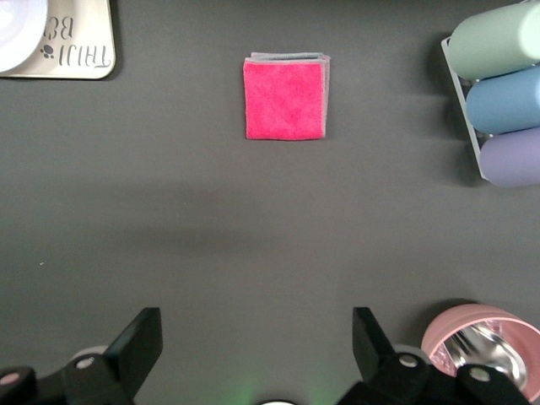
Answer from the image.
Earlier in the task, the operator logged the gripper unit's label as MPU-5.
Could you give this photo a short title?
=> Gripper above a grey tabletop
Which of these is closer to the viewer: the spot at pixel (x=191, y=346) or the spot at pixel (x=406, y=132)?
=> the spot at pixel (x=406, y=132)
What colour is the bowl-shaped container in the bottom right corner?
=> It is pink on the outside, with a shiny silver metal piece inside.
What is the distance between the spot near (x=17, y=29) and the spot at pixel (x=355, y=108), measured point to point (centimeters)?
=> approx. 52.0 centimetres
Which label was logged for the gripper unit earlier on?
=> The gripper unit's label was logged as MPU-5.
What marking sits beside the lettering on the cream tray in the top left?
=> A small dark paw print
